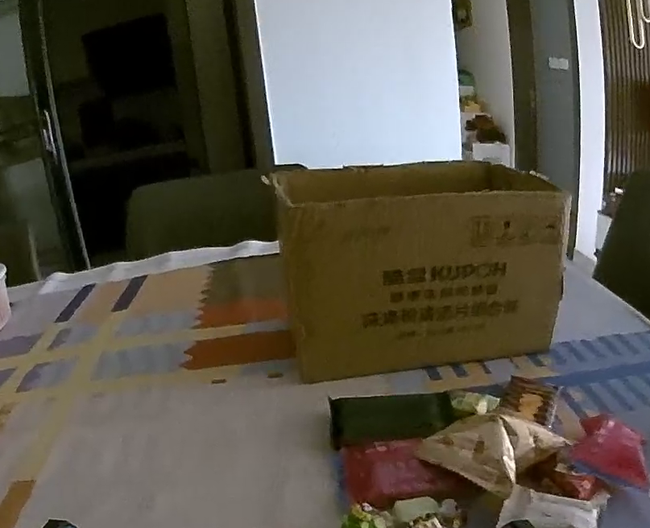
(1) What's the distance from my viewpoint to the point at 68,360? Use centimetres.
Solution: Approx. 47.7 cm
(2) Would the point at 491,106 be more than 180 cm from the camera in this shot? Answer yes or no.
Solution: Yes
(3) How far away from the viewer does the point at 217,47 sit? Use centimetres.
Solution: Approx. 154.1 cm
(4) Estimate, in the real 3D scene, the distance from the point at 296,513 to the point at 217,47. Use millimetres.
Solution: Approx. 1594 mm
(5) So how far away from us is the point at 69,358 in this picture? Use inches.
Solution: Approx. 19.0 in
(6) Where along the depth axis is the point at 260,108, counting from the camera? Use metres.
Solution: Approx. 1.479 m
